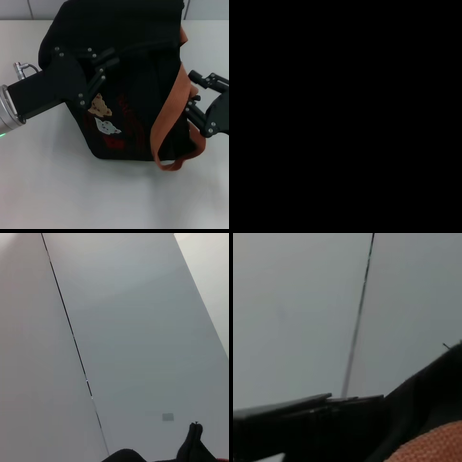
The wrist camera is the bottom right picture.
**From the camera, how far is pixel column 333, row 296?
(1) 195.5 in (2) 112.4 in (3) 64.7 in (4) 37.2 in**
(4) 37.2 in

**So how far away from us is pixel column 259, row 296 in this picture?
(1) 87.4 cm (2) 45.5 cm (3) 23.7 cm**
(1) 87.4 cm

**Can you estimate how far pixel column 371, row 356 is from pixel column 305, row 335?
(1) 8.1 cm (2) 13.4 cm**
(2) 13.4 cm

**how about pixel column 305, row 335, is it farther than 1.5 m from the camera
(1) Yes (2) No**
(2) No

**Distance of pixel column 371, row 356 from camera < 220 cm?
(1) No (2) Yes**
(2) Yes

